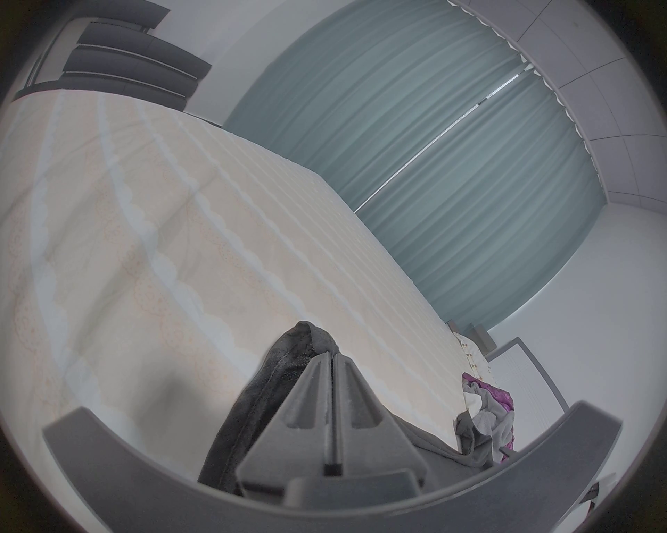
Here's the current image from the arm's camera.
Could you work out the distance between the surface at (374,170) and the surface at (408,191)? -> 0.30 m
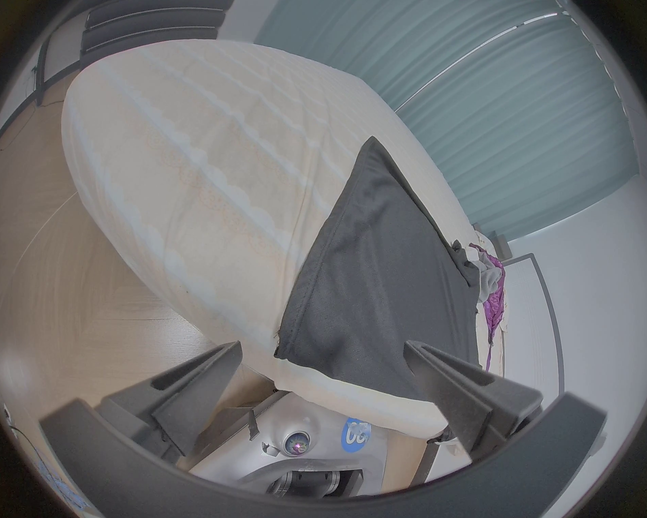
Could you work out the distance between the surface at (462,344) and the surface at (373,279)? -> 0.35 m
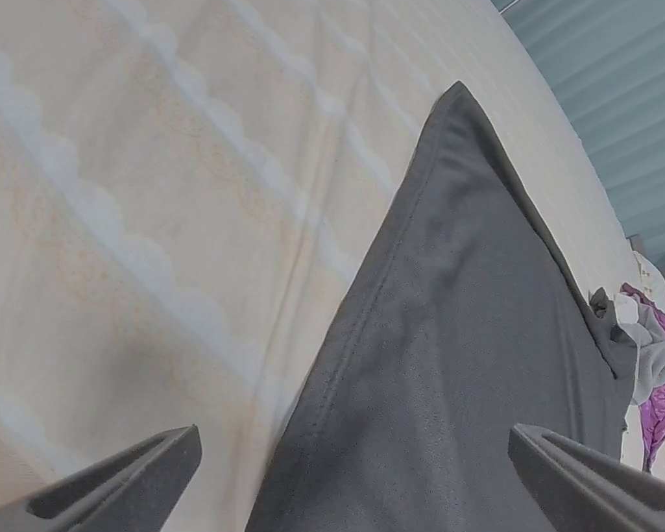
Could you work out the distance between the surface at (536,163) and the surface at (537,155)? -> 0.04 m
